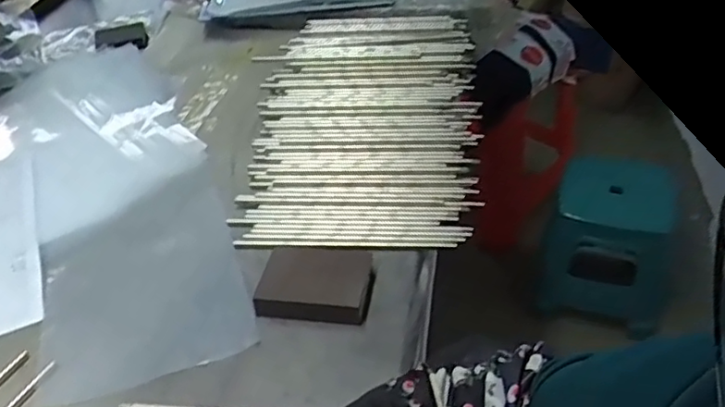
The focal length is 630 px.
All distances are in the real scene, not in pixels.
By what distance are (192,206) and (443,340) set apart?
34.46 inches

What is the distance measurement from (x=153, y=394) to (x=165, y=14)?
841 millimetres

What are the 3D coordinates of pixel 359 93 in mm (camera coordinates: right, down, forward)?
(-4, -144, 823)

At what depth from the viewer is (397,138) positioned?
76.1 cm

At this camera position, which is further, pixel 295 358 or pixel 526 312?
pixel 526 312

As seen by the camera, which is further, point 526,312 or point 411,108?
point 526,312

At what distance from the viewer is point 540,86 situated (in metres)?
1.639

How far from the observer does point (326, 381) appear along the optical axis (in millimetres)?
518

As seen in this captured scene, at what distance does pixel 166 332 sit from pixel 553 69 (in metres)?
1.381

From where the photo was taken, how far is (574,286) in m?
1.453

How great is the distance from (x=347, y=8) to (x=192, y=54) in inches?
10.90

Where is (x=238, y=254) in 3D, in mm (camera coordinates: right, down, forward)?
(-127, 53, 642)

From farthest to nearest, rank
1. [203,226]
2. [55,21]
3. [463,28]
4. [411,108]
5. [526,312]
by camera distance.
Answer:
[526,312]
[55,21]
[463,28]
[411,108]
[203,226]

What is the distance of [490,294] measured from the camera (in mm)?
1439

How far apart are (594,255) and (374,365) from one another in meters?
0.995

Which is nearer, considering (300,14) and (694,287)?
(300,14)

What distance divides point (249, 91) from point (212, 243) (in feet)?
0.966

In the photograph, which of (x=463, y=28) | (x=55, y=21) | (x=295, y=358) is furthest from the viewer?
(x=55, y=21)

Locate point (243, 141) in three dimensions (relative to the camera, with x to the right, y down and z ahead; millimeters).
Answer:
(-150, -79, 792)

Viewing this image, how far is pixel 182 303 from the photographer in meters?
0.593

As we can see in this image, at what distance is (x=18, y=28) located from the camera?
3.626 feet

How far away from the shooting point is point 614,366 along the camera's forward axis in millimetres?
315

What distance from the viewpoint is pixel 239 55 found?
101.3 centimetres
